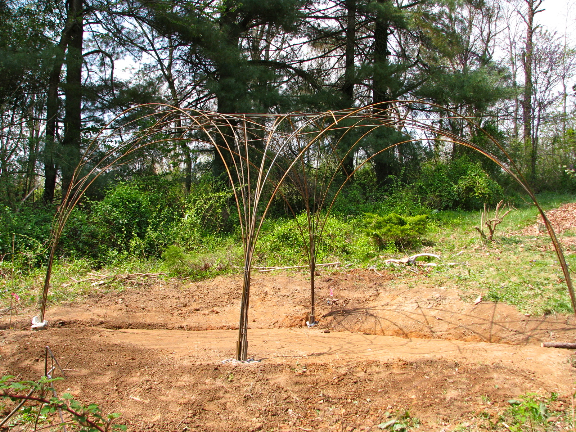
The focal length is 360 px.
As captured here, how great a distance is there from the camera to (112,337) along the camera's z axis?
3725 mm

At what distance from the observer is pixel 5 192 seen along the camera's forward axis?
24.2 ft

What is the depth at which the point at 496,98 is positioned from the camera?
10289 millimetres

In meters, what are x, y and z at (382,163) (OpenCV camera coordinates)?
(3.06, -1.71, 11.65)

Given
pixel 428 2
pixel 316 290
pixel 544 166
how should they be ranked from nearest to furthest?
1. pixel 316 290
2. pixel 428 2
3. pixel 544 166

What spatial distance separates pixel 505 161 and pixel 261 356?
12.6 m

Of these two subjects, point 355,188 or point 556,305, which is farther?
point 355,188

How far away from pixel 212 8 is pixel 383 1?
5464 mm

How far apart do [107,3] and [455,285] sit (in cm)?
957

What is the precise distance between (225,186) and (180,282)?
3.95m

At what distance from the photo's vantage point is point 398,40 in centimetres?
1145

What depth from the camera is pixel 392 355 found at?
3.23m

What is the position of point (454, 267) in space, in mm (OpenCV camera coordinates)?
(2559, 796, 5523)

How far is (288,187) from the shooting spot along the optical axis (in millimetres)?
10250

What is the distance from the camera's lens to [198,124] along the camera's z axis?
3297mm

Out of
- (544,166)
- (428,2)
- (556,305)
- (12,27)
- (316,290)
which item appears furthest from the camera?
(544,166)

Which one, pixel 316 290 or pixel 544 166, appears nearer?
pixel 316 290

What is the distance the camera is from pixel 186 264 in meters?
6.37

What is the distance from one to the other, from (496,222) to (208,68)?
300 inches

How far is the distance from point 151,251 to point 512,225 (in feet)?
25.6

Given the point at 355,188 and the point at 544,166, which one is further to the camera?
the point at 544,166

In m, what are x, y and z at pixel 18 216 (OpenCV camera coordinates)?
(-5.30, 0.01, 7.05)

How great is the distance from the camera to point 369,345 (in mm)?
3668
